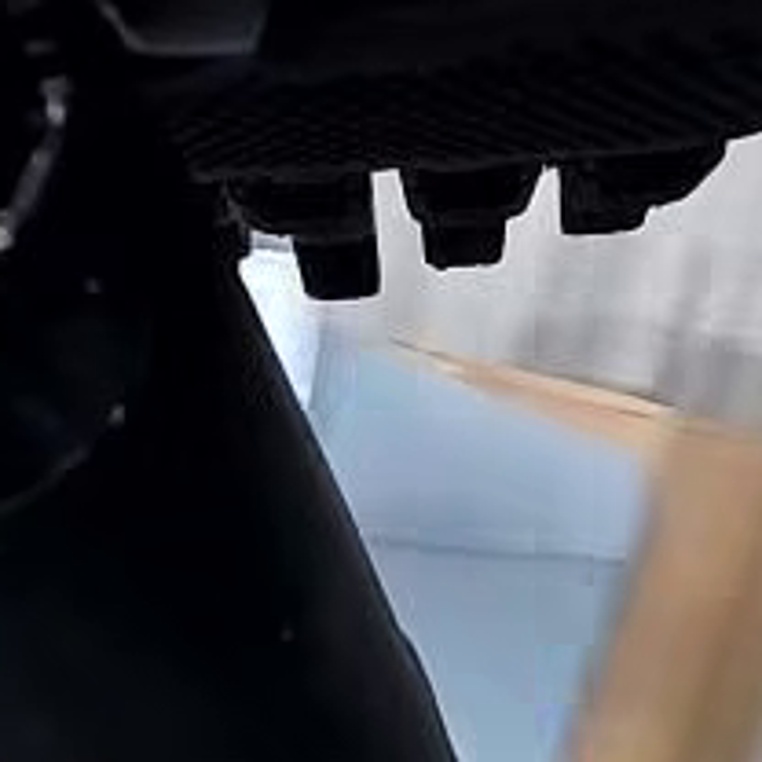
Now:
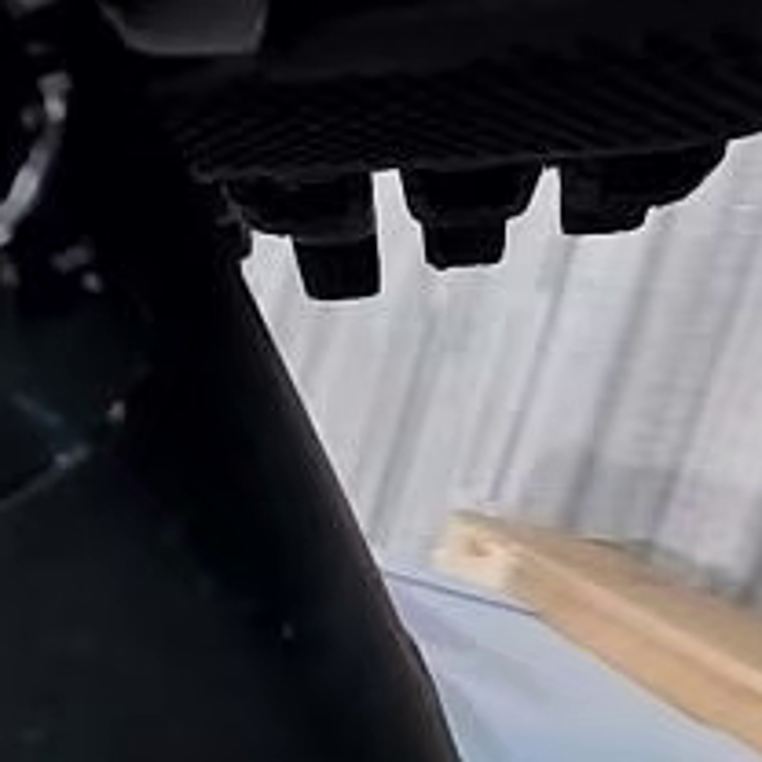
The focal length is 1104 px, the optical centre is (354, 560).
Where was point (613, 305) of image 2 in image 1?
hidden
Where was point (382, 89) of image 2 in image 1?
on the gripper
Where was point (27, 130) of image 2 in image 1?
on the gripper
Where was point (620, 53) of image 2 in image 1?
on the gripper
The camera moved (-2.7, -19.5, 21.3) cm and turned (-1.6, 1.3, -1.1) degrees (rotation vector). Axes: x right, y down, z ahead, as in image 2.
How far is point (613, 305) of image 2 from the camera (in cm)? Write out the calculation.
Match in image 1: hidden, so can't triangulate
Estimated depth ≈ 102.8 cm
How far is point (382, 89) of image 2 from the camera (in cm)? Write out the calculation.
Match in image 1: it moves with the camera, so can't triangulate
Estimated depth ≈ 6.5 cm
